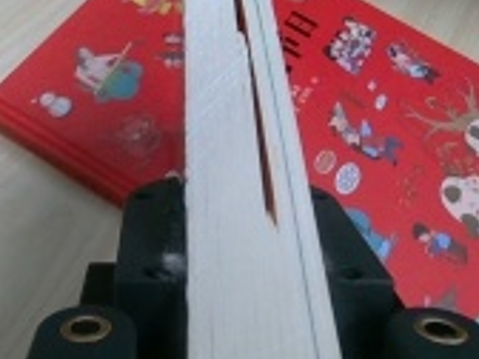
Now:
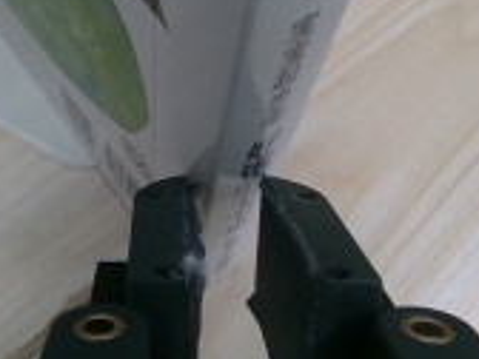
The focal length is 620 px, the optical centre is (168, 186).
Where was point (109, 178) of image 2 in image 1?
out of view
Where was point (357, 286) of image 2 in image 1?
on the gripper
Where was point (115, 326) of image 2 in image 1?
on the gripper
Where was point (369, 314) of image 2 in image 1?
on the gripper
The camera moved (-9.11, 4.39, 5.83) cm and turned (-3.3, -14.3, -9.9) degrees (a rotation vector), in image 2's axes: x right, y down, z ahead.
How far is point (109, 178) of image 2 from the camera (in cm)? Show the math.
In image 1: out of view, so can't triangulate
Depth ≈ 16.2 cm
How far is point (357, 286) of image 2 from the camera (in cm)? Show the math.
In image 1: it moves with the camera, so can't triangulate
Depth ≈ 7.5 cm
